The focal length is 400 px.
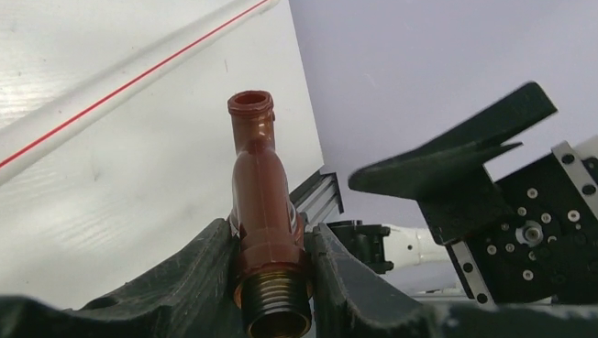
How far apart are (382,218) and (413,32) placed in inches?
15.12

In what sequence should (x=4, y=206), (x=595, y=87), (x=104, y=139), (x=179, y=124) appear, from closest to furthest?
(x=4, y=206)
(x=104, y=139)
(x=179, y=124)
(x=595, y=87)

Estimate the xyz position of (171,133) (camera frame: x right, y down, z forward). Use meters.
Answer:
(-0.132, -0.037, 0.407)

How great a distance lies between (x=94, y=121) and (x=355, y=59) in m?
0.593

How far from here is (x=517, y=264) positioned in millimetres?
231

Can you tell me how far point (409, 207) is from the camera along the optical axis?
848 mm

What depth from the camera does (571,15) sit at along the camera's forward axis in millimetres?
682

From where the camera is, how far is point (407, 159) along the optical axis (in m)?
0.222

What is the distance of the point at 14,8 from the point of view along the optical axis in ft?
0.897

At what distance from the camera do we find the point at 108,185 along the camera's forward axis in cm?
32.5

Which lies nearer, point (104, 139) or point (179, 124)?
point (104, 139)

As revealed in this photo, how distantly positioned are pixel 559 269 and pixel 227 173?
0.363 meters

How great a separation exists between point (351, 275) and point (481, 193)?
0.179 metres

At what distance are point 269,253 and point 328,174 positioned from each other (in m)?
0.771

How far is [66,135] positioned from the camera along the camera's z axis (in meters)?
0.278

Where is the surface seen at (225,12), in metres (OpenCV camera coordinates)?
(-0.098, -0.206, 0.526)

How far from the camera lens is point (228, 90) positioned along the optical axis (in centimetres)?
52.6

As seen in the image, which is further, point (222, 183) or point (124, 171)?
point (222, 183)

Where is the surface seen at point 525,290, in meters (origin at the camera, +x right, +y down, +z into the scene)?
(0.129, 0.070, 0.227)

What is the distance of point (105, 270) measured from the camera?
0.309 meters

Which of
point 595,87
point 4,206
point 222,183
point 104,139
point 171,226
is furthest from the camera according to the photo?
point 595,87

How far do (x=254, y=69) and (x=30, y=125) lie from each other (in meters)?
0.385

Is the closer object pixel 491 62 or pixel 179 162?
pixel 179 162
